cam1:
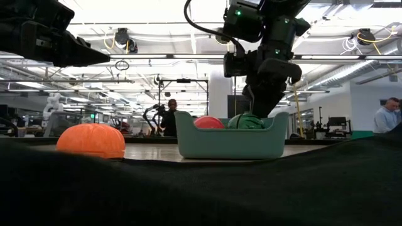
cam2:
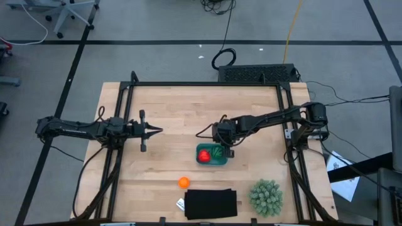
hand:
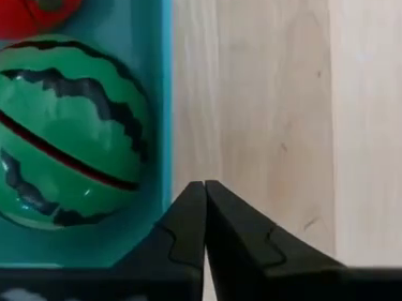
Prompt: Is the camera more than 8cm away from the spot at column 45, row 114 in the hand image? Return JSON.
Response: {"answer": true}

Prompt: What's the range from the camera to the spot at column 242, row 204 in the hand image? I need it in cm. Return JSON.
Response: {"answer_cm": 8.8}

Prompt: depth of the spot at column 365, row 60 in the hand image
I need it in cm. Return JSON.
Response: {"answer_cm": 15.0}

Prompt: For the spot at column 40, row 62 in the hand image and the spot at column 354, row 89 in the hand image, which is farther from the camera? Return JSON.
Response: {"answer": "spot at column 354, row 89 in the hand image"}

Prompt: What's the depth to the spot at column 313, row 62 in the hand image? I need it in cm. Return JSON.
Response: {"answer_cm": 14.8}

